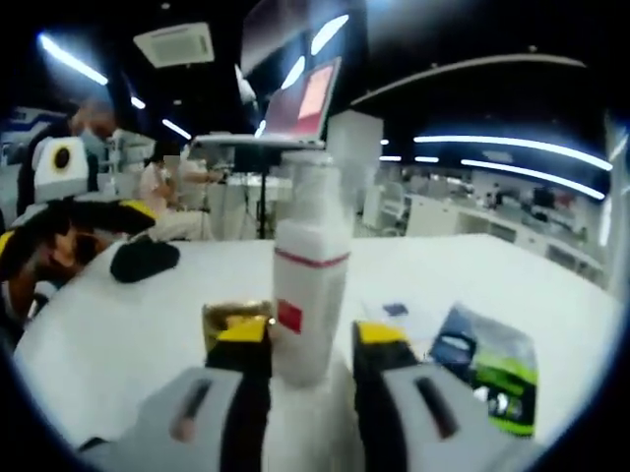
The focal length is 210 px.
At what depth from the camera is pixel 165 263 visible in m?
0.198

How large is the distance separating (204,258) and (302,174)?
0.236 metres

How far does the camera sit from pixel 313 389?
0.095m

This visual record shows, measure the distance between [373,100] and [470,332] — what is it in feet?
15.633

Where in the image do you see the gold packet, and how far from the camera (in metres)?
[228, 315], 0.153 metres

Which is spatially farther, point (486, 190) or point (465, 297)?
point (486, 190)

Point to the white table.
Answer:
(118, 334)

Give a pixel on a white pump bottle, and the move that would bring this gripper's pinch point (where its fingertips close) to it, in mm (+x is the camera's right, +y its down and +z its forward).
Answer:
(309,285), offset (-13, -34, -49)

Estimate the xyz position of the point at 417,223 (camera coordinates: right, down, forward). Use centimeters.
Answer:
(139.0, -11.3, 247.7)

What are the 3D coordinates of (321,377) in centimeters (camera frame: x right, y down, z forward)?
(0.5, 8.7, 10.2)

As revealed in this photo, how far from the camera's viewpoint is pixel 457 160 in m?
3.800

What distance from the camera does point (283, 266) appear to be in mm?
84

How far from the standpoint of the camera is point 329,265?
0.258 feet

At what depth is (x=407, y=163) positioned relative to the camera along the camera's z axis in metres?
4.661

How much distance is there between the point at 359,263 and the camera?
0.946 ft

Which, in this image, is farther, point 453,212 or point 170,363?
point 453,212

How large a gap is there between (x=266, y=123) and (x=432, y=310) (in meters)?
0.683

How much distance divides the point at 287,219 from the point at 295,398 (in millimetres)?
99

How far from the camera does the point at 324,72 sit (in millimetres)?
398

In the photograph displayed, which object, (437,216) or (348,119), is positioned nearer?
(437,216)

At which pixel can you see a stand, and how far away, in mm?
(263, 203), 1434 mm
